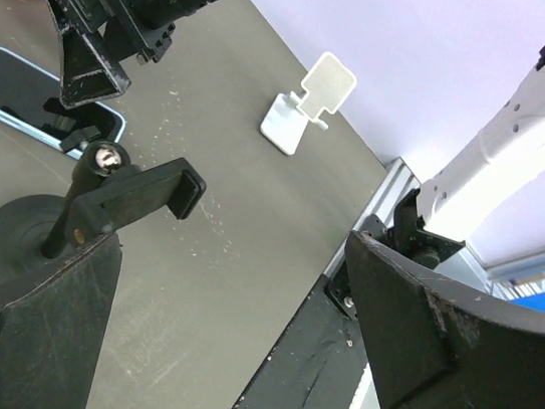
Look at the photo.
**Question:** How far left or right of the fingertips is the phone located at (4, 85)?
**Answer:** 22.1 centimetres to the left, roughly.

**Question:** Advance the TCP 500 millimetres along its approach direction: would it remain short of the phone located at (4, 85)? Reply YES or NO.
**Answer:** NO

